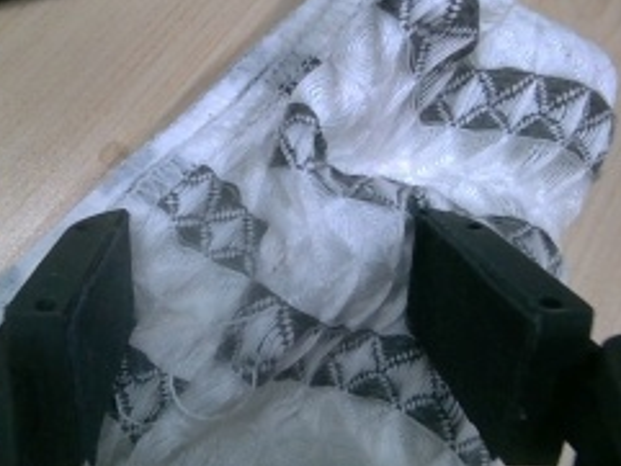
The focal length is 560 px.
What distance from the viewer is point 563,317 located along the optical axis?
71 mm

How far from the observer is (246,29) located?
0.449 ft

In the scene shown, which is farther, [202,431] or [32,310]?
[202,431]

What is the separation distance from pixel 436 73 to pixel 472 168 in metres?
0.019

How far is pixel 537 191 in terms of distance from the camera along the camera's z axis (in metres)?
0.111

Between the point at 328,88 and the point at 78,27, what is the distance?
0.067 metres

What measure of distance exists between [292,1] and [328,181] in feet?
0.232

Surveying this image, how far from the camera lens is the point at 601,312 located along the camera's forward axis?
14.1 centimetres

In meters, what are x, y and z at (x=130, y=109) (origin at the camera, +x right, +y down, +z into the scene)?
(-0.041, -0.028, 0.121)

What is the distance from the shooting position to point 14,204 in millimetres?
107

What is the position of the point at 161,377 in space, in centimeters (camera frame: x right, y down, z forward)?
(-2.4, 2.3, 8.6)

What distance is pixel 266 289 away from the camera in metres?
0.091

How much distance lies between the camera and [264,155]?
9.6 centimetres

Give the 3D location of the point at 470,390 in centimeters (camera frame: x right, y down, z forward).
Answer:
(2.2, 2.2, 8.4)

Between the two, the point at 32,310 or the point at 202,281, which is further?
the point at 202,281

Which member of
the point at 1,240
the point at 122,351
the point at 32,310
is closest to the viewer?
the point at 32,310

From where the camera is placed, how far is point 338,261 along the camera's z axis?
0.093m

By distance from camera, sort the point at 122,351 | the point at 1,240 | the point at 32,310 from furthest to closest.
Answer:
the point at 1,240 → the point at 122,351 → the point at 32,310

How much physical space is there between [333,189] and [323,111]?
1.4cm

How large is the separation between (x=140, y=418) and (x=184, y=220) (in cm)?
3.3

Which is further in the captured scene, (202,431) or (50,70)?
(50,70)

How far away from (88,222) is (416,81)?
6.4 centimetres

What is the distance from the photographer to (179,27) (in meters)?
0.131
